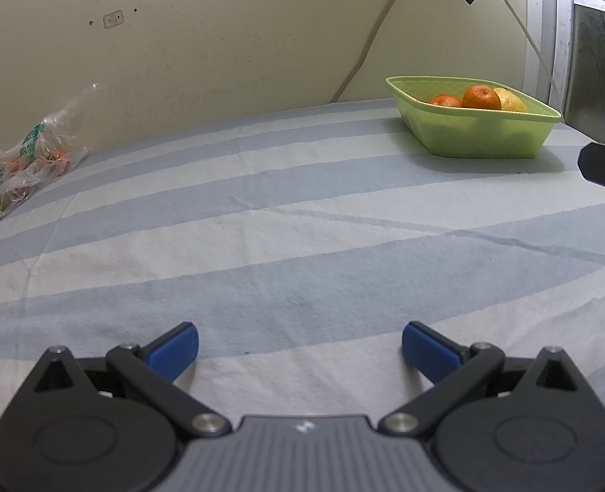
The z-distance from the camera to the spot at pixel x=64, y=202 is 33 centimetres.
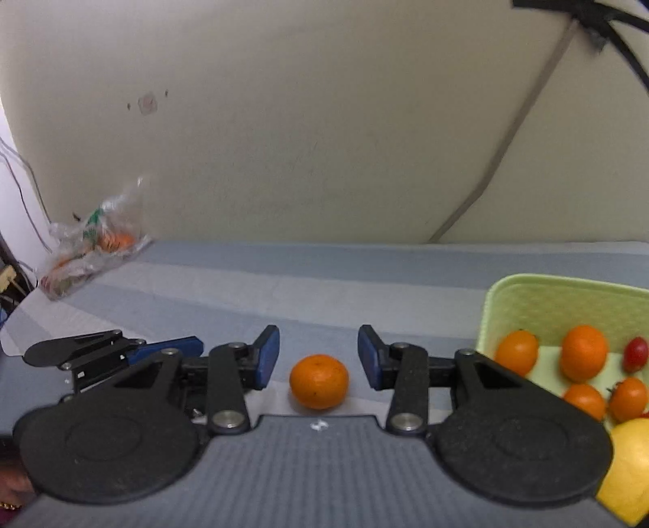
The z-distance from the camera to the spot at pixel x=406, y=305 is 24 centimetres.
